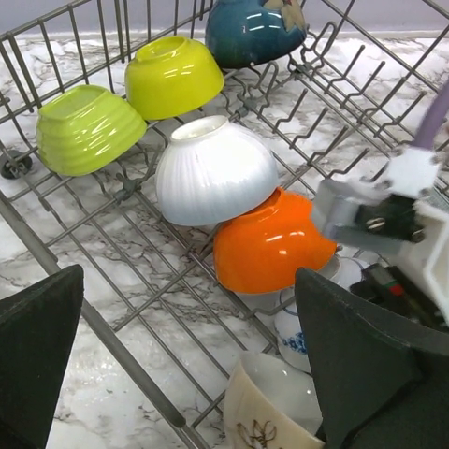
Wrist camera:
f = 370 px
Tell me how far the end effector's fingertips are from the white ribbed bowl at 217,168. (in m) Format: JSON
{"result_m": 0.165}
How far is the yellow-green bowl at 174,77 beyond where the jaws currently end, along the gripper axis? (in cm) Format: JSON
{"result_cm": 26.9}
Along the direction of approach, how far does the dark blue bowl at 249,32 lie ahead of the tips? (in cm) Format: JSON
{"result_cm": 33.6}
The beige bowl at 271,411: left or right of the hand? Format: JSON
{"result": "right"}
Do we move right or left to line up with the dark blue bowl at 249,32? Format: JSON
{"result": "right"}
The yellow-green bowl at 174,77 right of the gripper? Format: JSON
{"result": false}
